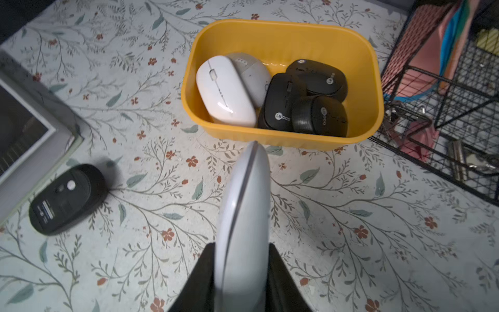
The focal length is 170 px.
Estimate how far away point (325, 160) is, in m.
0.257
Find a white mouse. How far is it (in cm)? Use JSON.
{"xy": [221, 87], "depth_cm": 23.2}
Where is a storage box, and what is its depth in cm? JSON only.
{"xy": [279, 42], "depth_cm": 27.1}
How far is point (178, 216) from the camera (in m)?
0.238
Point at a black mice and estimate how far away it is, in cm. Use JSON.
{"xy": [286, 87], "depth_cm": 24.6}
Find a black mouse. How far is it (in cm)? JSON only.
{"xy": [75, 194], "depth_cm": 22.0}
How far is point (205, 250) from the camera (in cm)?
7.8
